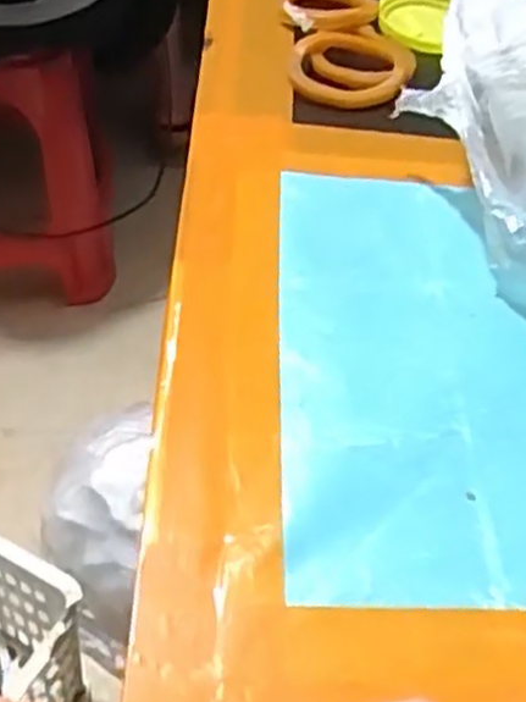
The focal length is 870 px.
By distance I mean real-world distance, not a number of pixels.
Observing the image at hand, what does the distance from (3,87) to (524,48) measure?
1012 mm

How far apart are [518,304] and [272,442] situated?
0.437ft

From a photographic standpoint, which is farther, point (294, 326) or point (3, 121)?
point (3, 121)

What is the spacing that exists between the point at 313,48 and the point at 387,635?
0.336 meters

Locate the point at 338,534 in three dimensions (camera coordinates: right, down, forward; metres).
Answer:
(0.026, 0.063, 0.305)

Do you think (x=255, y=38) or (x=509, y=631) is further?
(x=255, y=38)

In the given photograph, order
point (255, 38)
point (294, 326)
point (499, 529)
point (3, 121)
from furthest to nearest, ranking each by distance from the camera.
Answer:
point (3, 121) → point (255, 38) → point (294, 326) → point (499, 529)

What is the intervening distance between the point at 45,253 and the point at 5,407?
230mm

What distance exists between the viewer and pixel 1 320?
1.340 m

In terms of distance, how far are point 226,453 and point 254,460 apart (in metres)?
0.011

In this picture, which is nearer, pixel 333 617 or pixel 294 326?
pixel 333 617

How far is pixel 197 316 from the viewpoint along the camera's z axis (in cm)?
36.1

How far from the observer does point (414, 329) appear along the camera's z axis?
14.51 inches

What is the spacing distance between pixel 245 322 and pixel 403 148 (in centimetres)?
16.1

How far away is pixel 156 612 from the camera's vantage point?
0.949 feet

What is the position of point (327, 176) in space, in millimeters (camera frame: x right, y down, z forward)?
(33, -89, 438)

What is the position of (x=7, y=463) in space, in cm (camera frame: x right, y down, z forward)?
(-33.5, 14.6, 118.6)

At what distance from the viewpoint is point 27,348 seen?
1313mm

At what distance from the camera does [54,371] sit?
1272 mm

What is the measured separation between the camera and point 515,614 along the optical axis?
28.7 cm

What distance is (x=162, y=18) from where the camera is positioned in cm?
136.8

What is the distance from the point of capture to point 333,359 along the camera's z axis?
0.352 meters

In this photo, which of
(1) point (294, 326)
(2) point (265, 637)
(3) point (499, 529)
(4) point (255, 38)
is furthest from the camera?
(4) point (255, 38)
